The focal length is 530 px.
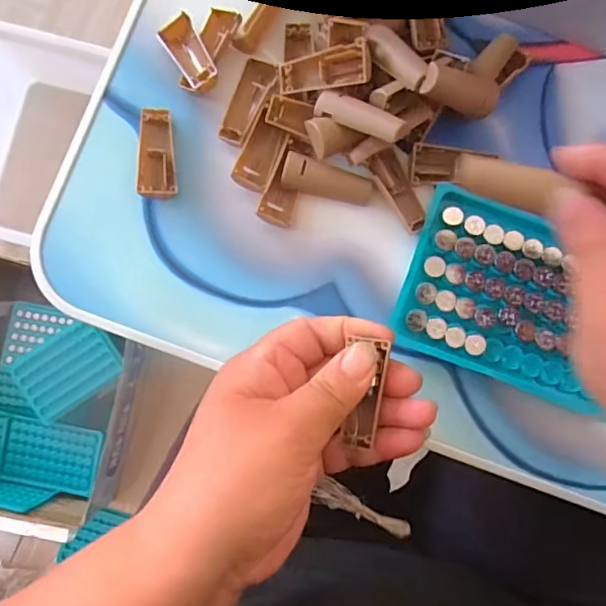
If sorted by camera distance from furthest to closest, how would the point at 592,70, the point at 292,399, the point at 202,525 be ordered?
the point at 592,70, the point at 292,399, the point at 202,525

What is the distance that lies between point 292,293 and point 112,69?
0.540 feet

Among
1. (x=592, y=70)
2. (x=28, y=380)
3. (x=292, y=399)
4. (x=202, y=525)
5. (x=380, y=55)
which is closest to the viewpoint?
(x=202, y=525)

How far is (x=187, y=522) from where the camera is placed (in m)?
0.19

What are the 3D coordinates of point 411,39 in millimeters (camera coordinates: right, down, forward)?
(60, -145, 295)

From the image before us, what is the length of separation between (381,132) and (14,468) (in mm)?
704

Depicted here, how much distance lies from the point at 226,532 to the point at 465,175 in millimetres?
174

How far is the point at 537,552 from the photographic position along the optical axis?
31.0 cm

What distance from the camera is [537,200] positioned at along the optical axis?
0.22 metres

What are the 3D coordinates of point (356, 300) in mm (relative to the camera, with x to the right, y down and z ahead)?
(30, -2, 296)

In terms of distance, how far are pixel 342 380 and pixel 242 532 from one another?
2.82 inches

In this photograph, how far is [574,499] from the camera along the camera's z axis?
10.92 inches

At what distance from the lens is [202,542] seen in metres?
0.19

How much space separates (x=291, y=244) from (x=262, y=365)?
0.306 ft

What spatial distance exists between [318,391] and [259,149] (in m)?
0.15

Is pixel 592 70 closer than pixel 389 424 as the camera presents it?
No

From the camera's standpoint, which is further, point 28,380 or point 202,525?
point 28,380

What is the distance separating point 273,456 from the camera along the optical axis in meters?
0.20

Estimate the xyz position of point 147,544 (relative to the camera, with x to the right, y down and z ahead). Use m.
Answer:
(-0.057, 0.088, 0.195)

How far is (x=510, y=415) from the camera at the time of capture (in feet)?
0.97

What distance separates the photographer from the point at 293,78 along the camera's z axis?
0.966ft

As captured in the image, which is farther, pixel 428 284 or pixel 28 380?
pixel 28 380

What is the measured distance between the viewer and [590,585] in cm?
29.0
